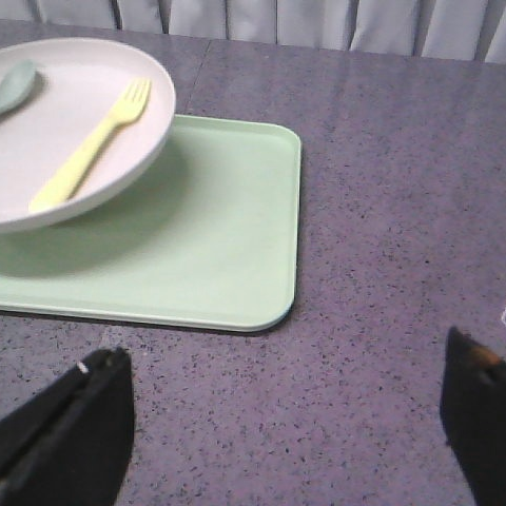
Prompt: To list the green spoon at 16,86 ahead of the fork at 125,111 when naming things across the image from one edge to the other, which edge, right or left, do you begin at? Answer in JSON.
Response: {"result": "left"}

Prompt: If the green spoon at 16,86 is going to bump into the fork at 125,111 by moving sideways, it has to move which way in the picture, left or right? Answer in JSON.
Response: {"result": "right"}

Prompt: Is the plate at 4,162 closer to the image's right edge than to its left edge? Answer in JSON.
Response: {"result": "no"}

